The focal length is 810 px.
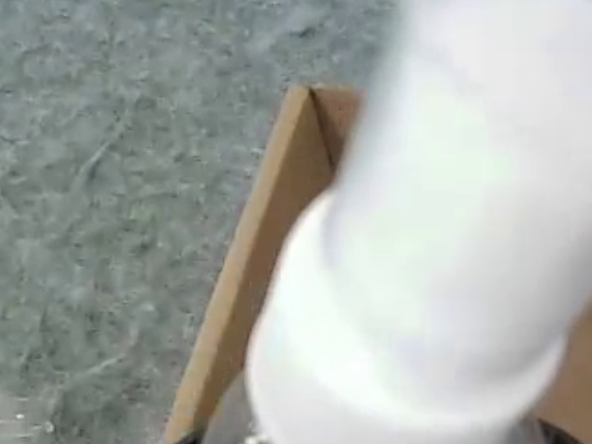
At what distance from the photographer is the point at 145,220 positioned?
0.260 m

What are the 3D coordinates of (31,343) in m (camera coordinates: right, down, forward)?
(-0.074, 0.035, 0.243)

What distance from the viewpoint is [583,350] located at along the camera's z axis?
21.9 centimetres

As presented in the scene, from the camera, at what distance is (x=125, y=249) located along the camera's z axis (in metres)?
0.256

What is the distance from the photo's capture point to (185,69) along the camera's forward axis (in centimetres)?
28.6

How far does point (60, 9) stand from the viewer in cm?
31.2

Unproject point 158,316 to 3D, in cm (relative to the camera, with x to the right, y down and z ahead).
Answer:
(-3.9, 2.7, 24.2)

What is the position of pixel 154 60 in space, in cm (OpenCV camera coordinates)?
(-4.6, -5.3, 29.1)

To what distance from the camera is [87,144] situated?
277 millimetres

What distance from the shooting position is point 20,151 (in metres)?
0.278

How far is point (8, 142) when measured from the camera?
280 mm

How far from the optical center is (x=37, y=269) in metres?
0.256
